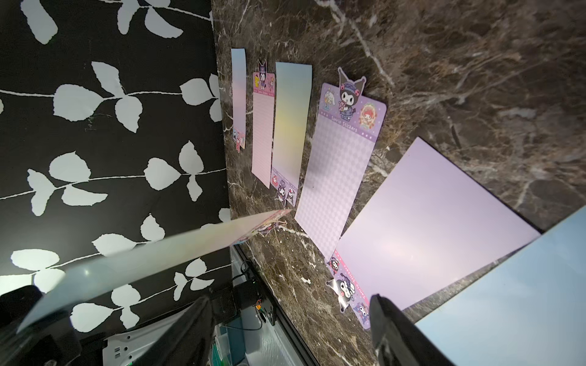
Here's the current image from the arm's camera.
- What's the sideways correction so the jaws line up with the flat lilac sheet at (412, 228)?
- Right by 11.2 cm.
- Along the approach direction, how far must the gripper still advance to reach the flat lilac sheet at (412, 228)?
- 9.2 cm.
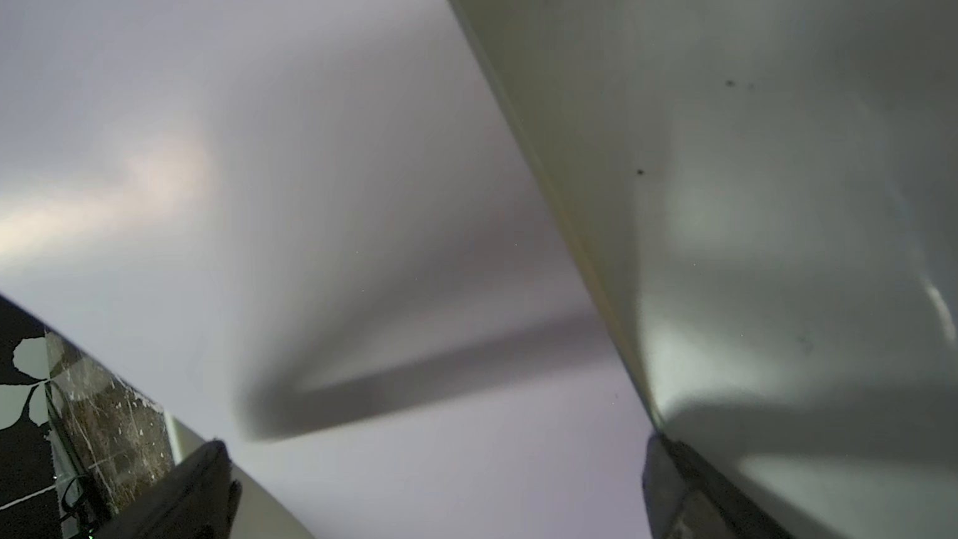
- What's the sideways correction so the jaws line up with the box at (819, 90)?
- Right by 6.6 cm.
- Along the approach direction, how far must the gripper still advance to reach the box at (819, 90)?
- 1.3 cm.
